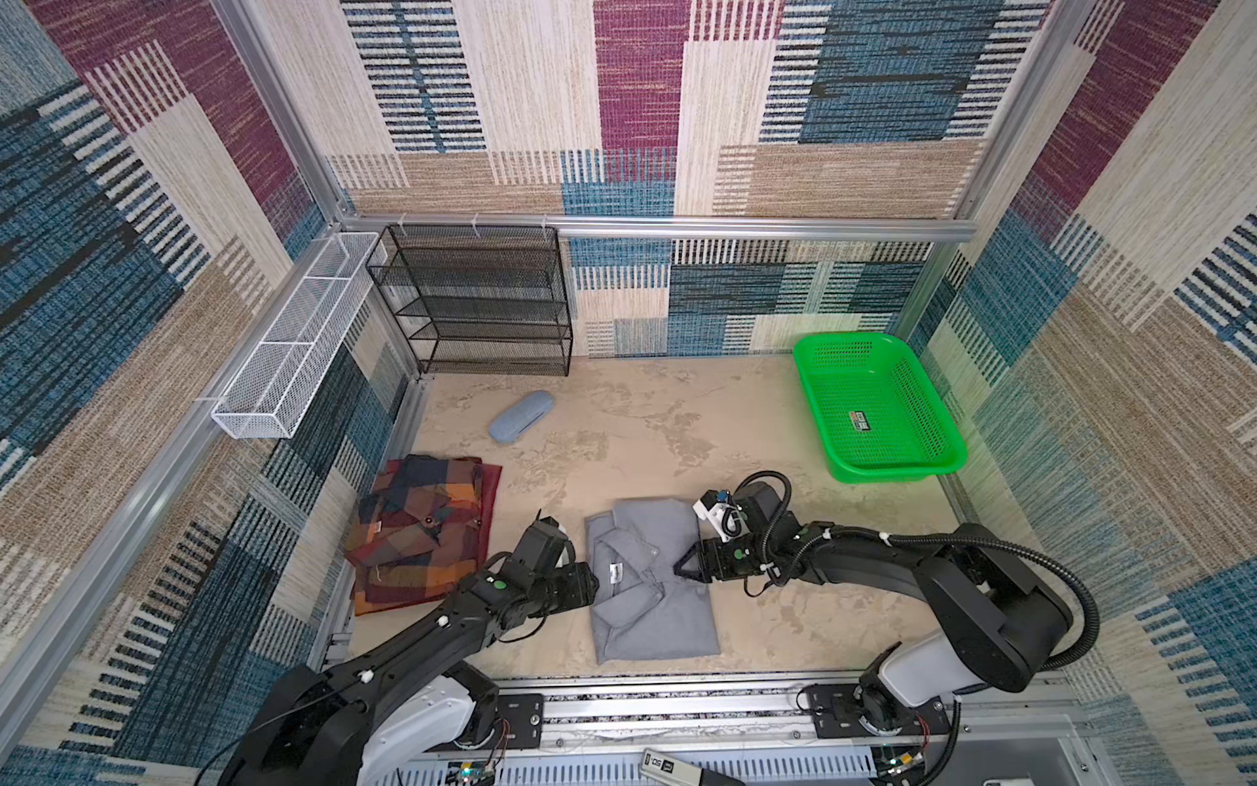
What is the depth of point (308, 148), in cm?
83.7
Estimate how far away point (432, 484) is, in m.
0.93
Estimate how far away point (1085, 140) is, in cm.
72.3
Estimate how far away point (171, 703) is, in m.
0.60
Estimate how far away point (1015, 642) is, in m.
0.45
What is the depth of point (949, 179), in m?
0.93
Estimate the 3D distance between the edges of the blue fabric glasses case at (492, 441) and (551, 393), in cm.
17.6
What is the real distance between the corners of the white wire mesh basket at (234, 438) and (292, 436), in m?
0.07
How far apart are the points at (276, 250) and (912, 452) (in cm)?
124.6
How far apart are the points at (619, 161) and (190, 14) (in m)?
0.61
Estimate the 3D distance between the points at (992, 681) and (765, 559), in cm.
28.7
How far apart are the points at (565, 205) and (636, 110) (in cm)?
21.7
